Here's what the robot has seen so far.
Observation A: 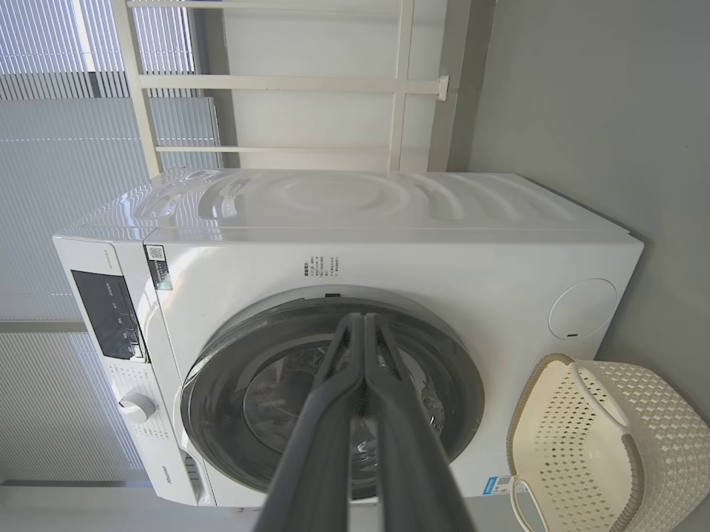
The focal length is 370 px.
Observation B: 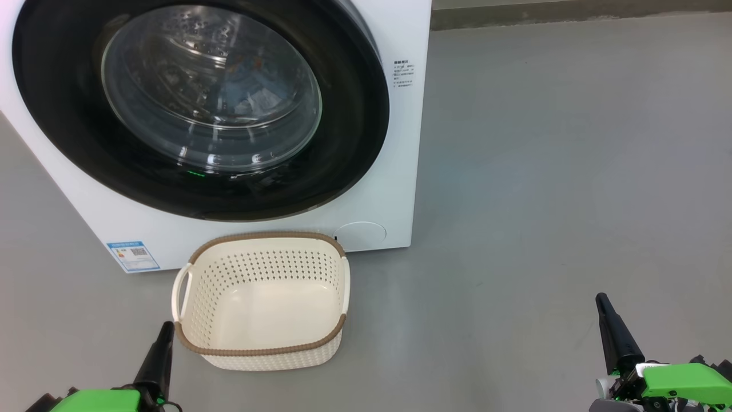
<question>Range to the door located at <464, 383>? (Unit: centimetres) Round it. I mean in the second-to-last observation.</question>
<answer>54</answer>
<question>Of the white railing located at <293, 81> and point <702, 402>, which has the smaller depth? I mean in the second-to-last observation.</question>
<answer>point <702, 402></answer>
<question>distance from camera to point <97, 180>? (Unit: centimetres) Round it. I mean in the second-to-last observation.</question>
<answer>120</answer>
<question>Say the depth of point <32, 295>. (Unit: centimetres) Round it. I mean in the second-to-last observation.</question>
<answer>138</answer>
